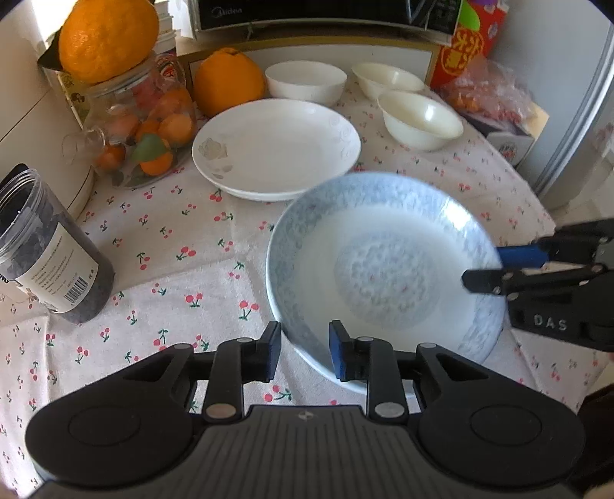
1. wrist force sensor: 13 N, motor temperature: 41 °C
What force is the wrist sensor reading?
13 N
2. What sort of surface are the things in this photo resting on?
They are on a table covered with a white cloth that has a small red and dark print.
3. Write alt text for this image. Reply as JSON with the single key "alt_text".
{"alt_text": "Black robot grippers by a large pale plate on a patterned tablecloth, with a smaller white plate, bowls and orange fruit behind it."}
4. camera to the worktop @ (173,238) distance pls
23.5 cm
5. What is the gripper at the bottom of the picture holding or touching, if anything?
The near edge of the large pale plate, it seems.
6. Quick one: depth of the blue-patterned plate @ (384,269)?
20.3 cm
